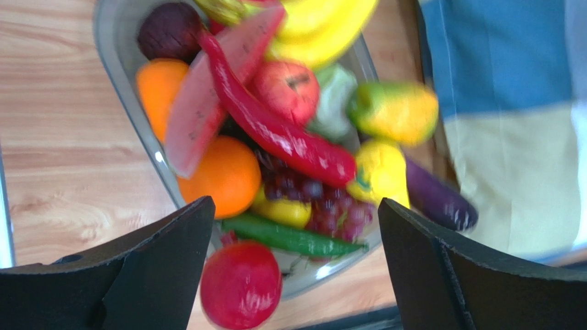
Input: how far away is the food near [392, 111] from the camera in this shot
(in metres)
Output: Approximately 0.272m.
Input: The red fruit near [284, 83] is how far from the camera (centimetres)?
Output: Approximately 24.4cm.
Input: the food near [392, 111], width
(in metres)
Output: Approximately 0.054m.
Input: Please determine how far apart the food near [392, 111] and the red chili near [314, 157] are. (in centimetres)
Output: Approximately 9.4cm.
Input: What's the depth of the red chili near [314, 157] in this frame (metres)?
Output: Approximately 0.234m.
